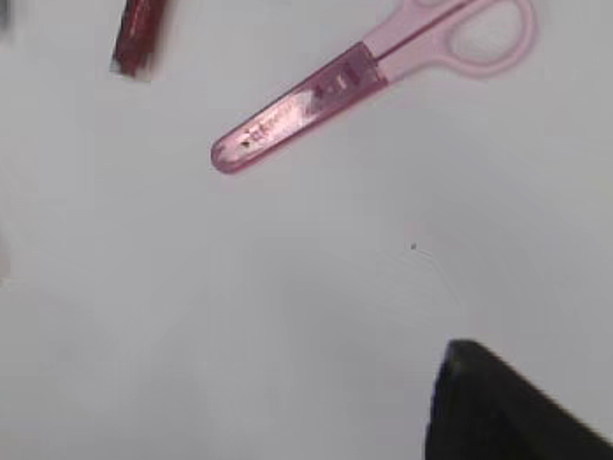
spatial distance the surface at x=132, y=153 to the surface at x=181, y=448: 113 millimetres
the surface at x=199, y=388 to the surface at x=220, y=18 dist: 139 millimetres
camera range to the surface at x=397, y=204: 313 millimetres
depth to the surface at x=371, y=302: 316 millimetres
